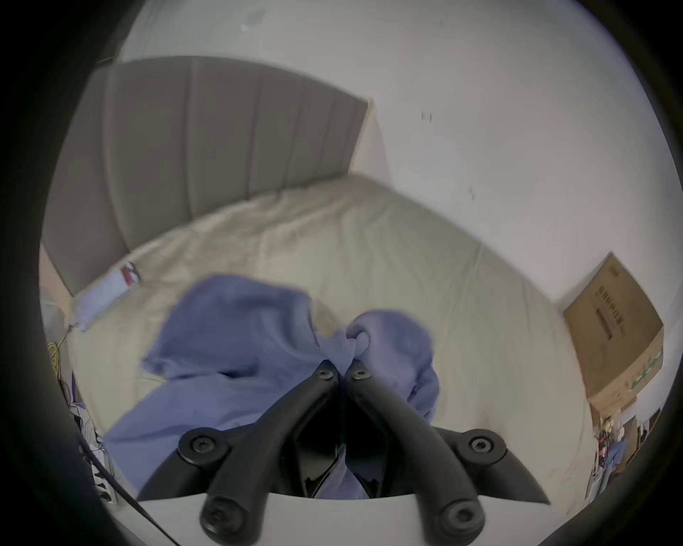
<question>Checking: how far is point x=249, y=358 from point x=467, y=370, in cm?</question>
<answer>34.6 centimeters</answer>
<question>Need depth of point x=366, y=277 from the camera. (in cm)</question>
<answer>37.7 centimeters</answer>
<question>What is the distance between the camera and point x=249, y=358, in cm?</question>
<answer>19.8 centimeters</answer>
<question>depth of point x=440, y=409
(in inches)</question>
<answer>8.9 inches</answer>
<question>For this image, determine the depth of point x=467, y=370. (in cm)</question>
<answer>28.5 centimeters</answer>
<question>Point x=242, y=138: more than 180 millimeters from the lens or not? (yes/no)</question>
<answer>yes</answer>
